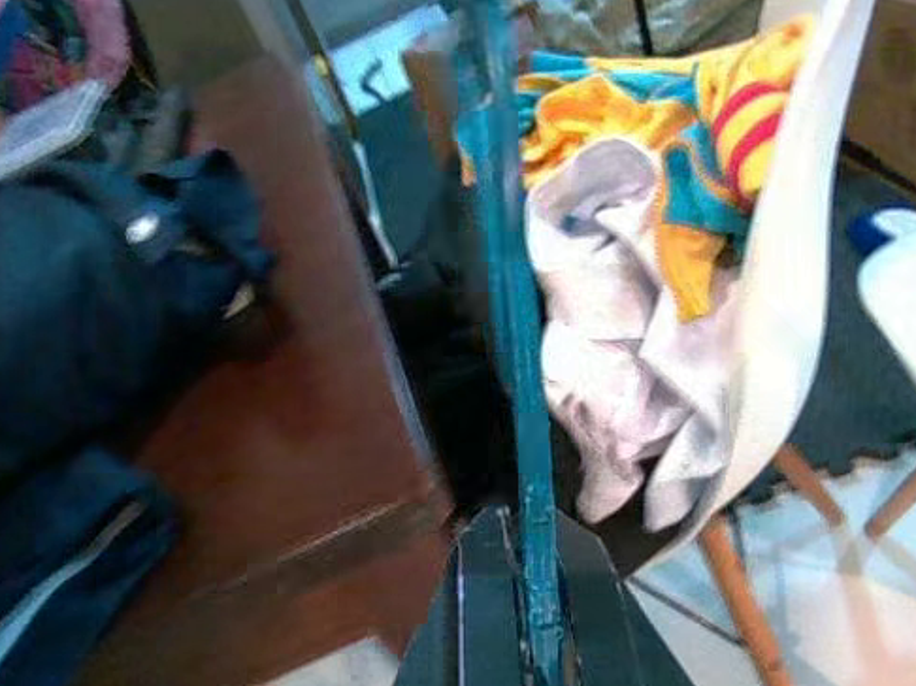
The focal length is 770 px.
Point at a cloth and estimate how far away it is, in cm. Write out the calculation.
Pixel: (636, 377)
Opposite edges: (615, 137), (662, 527)
Span in the image = √((662 − 615)² + (527 − 137)²) = 393 px
True span ≈ 23.1 cm
Depth = focal length × true span / span in the image = 770 × 23.1 / 393 = 45.3 cm
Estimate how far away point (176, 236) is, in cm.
33.1
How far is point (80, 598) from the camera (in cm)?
25.0
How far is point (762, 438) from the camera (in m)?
0.411
